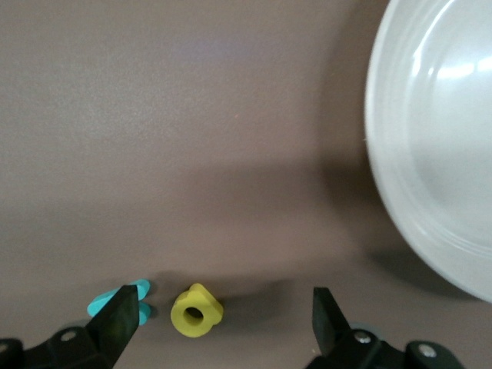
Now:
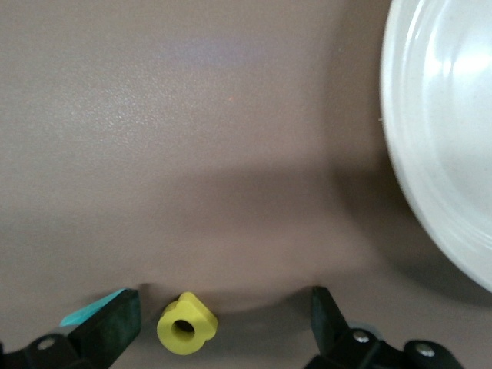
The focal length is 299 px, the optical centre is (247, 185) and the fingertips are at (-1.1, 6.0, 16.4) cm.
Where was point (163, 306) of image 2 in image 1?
[175, 295]
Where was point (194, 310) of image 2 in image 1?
[203, 299]
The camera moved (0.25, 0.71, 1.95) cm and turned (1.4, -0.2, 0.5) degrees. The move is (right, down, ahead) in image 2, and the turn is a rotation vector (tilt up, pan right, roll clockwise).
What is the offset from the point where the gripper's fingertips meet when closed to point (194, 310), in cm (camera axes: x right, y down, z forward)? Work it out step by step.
In image 1: (203, 299)
Lens distortion: small
Corrected for the turn = (203, 299) rotated by (-1.4, 0.2, -0.5) degrees = (205, 308)
Parallax in x = 205 - 194 = 11 px
Pixels from centre = 205 - 247 = -42 px
Depth = (focal length * move right - pixels from centre * move ahead) / parallax = (299 * 0.25 - (-42) * 1.95) / 11 = (74.75 - (-81.9)) / 11 = 156.65 / 11 = 14.2 cm
Right of the camera = (x - centre x) * depth / focal length = (194 - 247) * 14.2 / 299 = -2.5 cm
Down from the camera = (y - centre y) * depth / focal length = (310 - 185) * 14.2 / 299 = 5.9 cm
Offset = (right, down, depth) - fingertips = (-2.5, 5.9, 14.2) - (-1.1, 6.0, 16.4) = (-1.4, -0.1, -2.2) cm
Would the fingertips close on that exact spot? yes
